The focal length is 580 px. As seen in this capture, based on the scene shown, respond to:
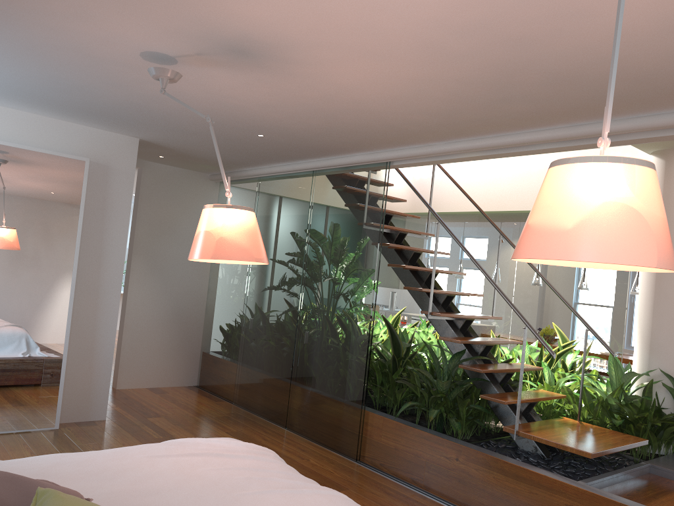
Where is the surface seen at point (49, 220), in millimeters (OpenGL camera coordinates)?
(-2154, 244, -4376)

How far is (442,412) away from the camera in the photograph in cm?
410

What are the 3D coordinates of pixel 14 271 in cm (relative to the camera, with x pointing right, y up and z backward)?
(-234, -13, -423)

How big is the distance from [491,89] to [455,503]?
2.57 m

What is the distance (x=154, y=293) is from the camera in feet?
20.1

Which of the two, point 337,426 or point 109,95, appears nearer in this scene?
point 109,95

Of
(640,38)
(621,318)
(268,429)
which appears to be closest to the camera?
(640,38)

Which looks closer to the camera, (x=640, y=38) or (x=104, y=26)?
(x=640, y=38)

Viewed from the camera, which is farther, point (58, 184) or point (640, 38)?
point (58, 184)

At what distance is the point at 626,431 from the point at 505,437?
0.80m

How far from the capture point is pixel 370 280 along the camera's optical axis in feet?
14.7

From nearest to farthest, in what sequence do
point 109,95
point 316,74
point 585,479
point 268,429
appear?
1. point 316,74
2. point 585,479
3. point 109,95
4. point 268,429

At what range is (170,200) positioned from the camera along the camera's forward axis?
6203mm

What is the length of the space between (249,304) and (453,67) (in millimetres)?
3716

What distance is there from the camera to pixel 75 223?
4494 mm

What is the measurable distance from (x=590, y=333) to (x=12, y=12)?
5.28 m

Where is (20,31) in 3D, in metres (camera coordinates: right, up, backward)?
(-1.46, 1.02, -2.70)

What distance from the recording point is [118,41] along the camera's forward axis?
106 inches

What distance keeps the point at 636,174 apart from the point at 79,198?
13.8ft

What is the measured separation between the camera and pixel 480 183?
21.7 feet

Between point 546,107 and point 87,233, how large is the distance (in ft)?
11.6

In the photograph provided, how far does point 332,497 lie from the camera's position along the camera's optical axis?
218 cm

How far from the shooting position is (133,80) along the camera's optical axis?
3.27 meters
